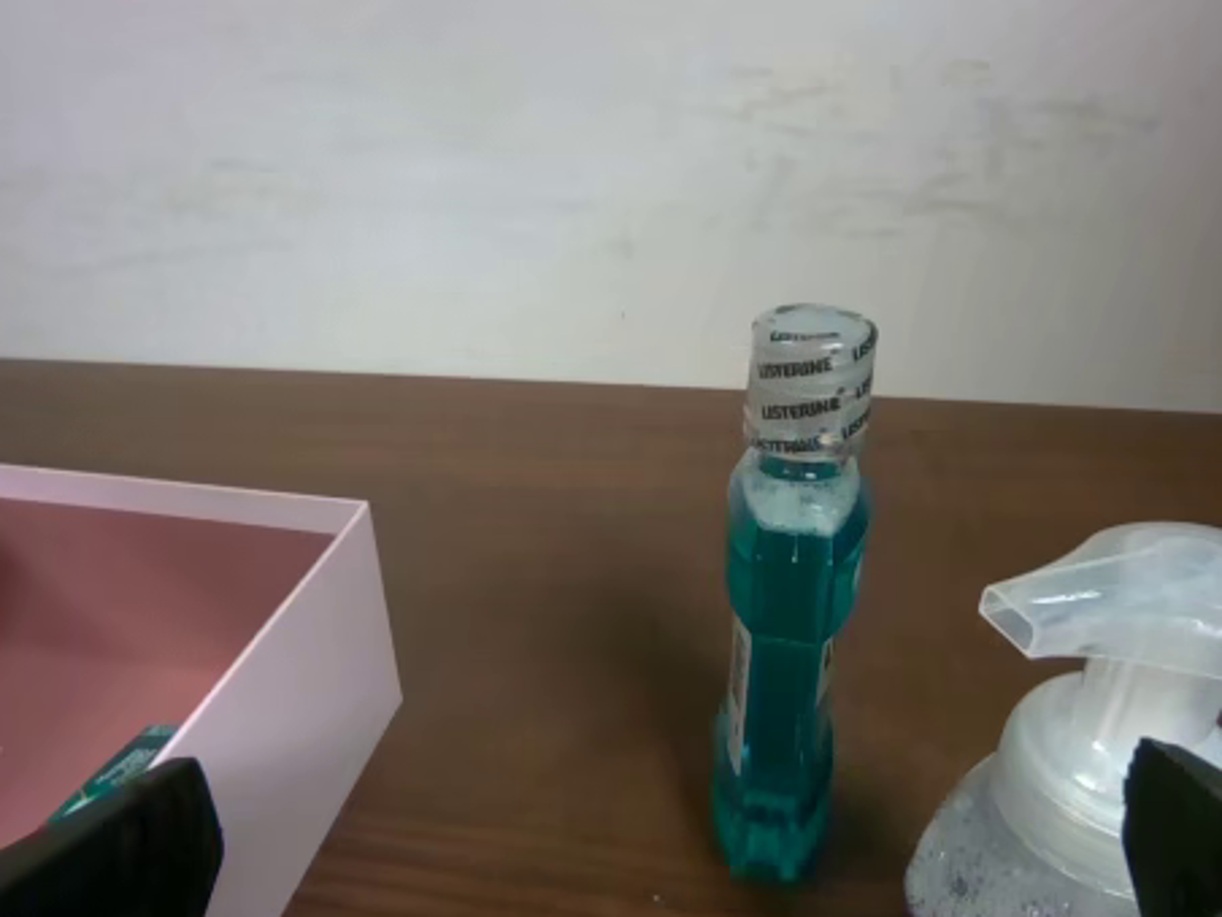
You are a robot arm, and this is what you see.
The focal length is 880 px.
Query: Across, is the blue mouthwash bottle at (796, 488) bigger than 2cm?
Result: yes
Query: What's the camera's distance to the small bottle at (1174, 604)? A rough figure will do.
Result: approximately 14cm
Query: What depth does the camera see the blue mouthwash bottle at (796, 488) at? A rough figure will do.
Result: approximately 22cm
